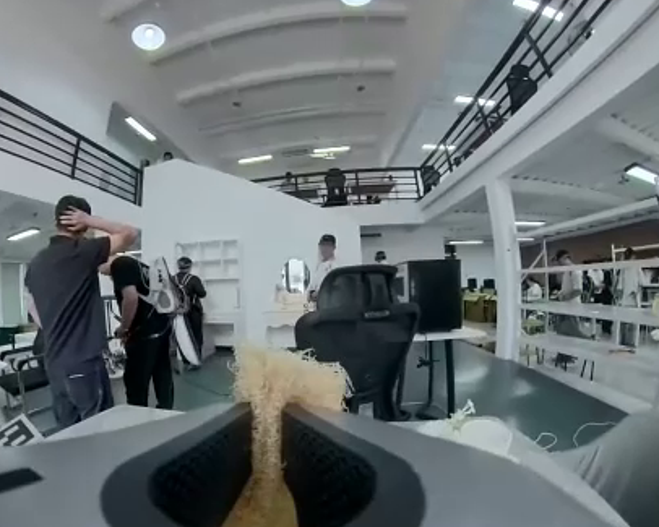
| the spot at x=292, y=62 camera range | 4.21 metres |
| camera depth of the spot at x=296, y=177 | 5.28 metres |
| viewer distance to the spot at x=254, y=459 | 0.09 metres |
| the spot at x=237, y=68 z-depth | 4.04 metres |
| the spot at x=276, y=235 depth (from camera) | 3.66 metres |
| the spot at x=254, y=459 ↔ the spot at x=292, y=62 distance | 5.89 metres |
| range to the spot at x=80, y=164 | 2.29 metres |
